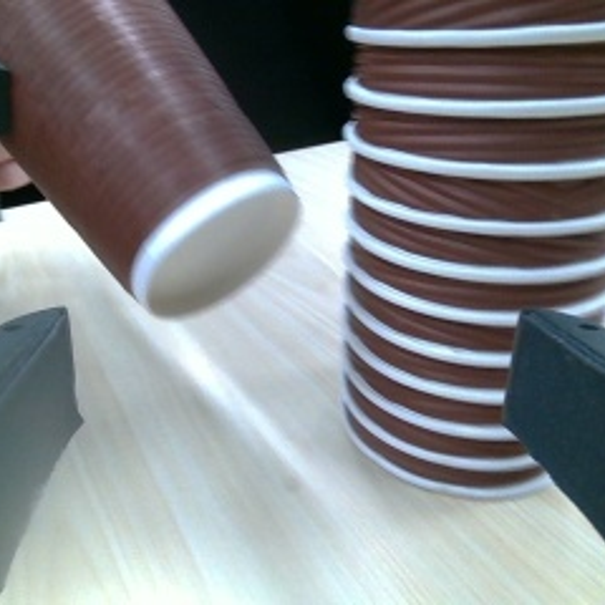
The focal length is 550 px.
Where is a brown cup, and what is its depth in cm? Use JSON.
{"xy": [139, 149], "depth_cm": 15.7}
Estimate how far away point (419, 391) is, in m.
0.173
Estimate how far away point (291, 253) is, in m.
0.373
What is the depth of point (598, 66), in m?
0.122
